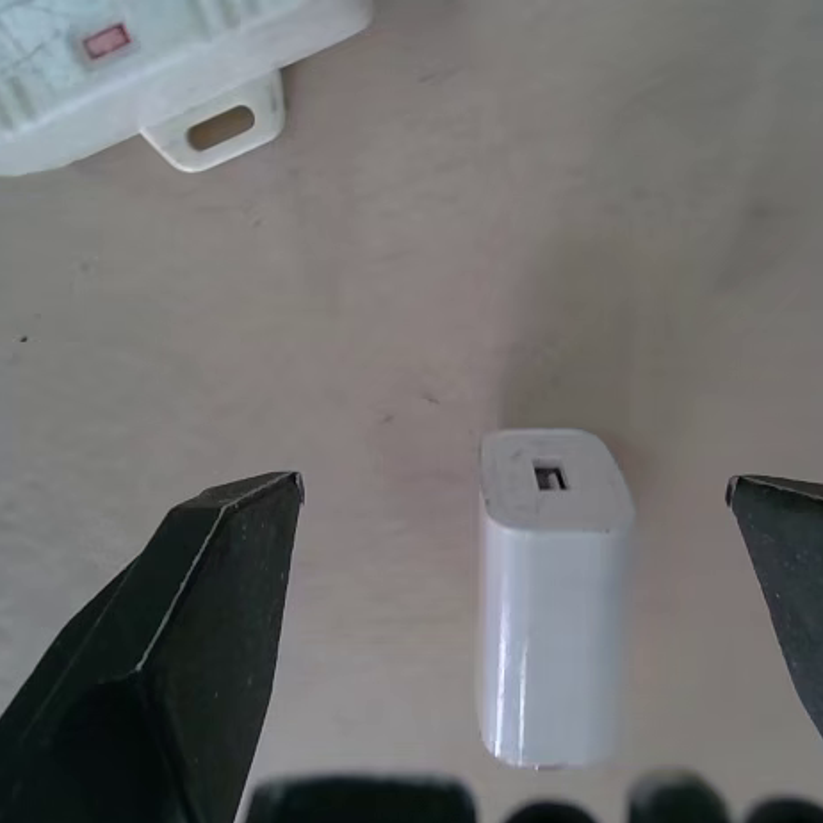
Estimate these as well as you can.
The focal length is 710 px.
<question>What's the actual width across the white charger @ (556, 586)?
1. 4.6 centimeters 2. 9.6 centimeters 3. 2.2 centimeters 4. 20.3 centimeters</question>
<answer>3</answer>
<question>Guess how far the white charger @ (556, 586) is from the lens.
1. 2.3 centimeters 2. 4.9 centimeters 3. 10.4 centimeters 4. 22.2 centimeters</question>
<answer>3</answer>
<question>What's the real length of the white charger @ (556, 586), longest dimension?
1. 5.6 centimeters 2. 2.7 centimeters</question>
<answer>1</answer>
